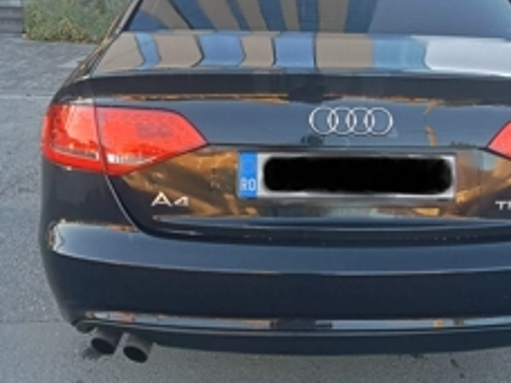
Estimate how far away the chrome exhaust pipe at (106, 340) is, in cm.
185.4
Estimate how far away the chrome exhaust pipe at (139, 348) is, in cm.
186.4
